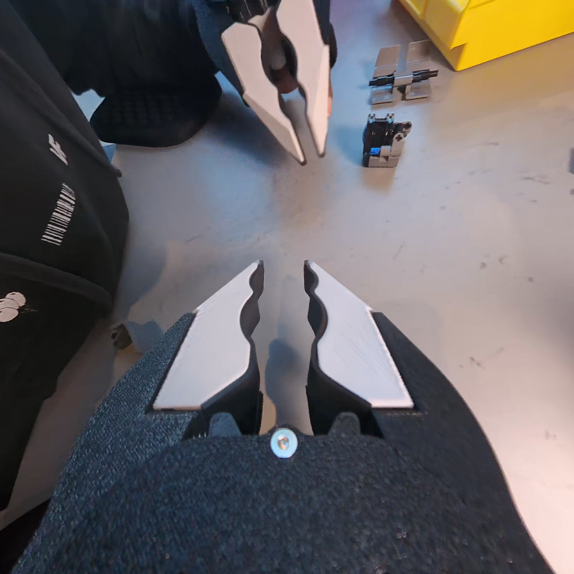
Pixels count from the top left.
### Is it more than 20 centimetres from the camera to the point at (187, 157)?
Yes

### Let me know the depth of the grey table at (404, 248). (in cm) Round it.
19

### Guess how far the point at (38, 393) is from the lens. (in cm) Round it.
20

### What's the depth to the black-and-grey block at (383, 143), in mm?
201

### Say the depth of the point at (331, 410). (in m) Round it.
0.07

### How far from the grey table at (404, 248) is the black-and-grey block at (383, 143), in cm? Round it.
9

